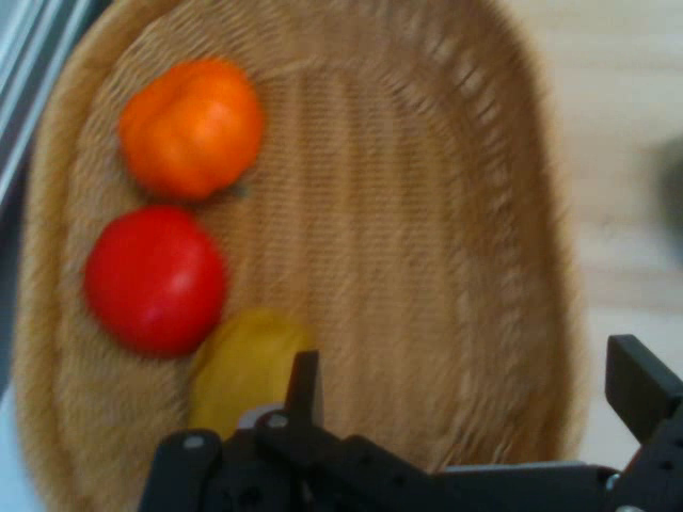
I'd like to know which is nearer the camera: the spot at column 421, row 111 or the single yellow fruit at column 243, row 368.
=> The single yellow fruit at column 243, row 368
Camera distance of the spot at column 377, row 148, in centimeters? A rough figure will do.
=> About 37 cm
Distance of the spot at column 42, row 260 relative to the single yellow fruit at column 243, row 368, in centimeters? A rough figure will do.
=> About 12 cm
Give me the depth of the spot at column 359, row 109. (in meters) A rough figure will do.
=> About 0.38 m
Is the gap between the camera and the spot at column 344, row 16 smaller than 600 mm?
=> Yes
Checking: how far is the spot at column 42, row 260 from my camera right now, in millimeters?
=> About 325 mm
